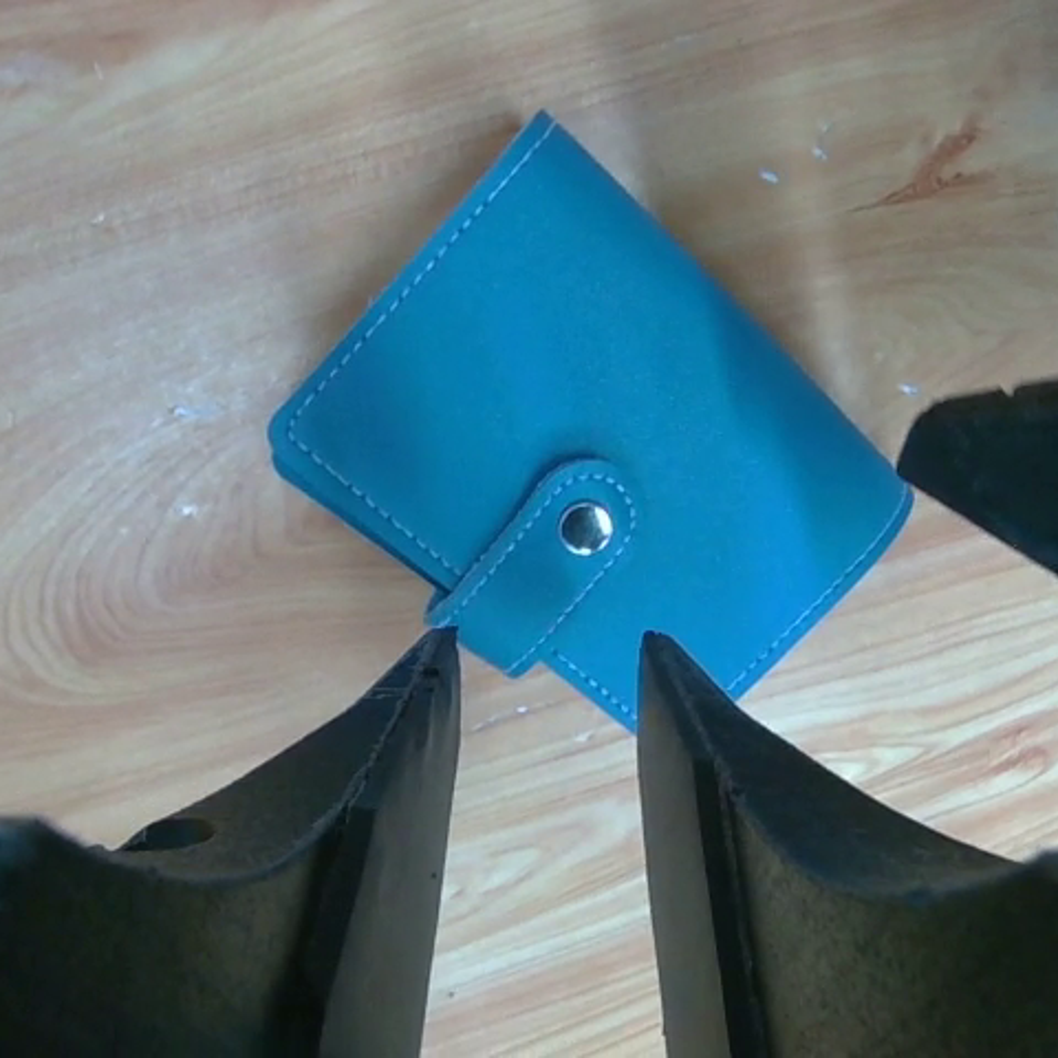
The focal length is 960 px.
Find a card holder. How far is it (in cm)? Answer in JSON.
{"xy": [554, 428], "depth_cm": 16.8}
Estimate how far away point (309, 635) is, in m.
0.192
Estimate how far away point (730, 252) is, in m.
0.185
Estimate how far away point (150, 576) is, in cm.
18.2
